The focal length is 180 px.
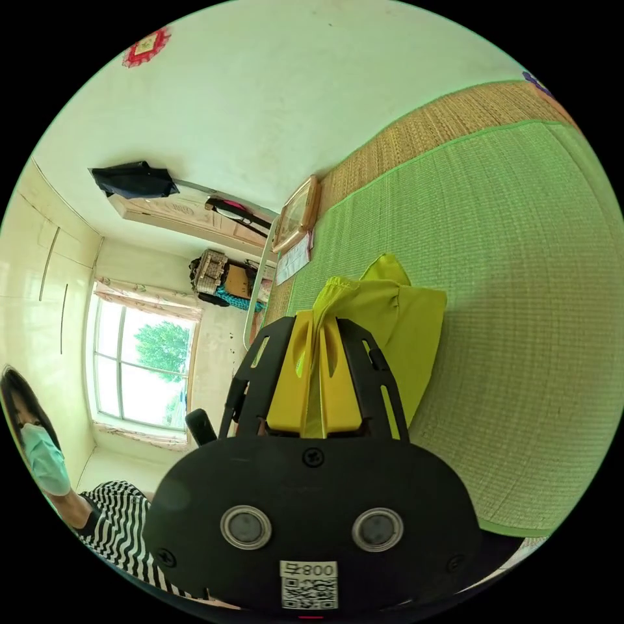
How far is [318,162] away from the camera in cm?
81.7

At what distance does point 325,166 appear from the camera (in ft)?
2.772

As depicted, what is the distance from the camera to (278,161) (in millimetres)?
839

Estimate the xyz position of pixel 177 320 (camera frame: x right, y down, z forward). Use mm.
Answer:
(-2717, 65, 3027)

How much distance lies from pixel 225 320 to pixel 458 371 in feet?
12.494

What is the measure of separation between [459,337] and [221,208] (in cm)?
170.9

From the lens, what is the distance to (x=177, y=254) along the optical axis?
9.119 ft

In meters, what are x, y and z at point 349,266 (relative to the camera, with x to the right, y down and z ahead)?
(0.115, -0.168, 0.599)

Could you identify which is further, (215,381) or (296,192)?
(215,381)

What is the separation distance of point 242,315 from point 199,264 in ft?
4.744

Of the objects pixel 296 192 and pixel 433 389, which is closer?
pixel 433 389

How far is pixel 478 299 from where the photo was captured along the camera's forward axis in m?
0.255

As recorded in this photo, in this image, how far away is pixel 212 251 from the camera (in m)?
2.468

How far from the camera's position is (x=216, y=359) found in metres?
3.412

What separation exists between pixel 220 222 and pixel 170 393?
3.666 metres

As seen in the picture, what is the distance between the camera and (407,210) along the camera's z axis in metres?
0.423

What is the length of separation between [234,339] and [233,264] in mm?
1566

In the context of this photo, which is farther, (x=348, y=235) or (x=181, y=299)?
(x=181, y=299)

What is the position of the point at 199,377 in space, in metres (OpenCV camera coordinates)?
(-2.392, 1.250, 3.243)

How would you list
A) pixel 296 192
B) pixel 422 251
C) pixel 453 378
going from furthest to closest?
pixel 296 192
pixel 422 251
pixel 453 378

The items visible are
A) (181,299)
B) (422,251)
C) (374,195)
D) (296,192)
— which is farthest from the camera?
(181,299)

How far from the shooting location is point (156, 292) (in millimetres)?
2649

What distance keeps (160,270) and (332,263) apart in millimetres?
3650
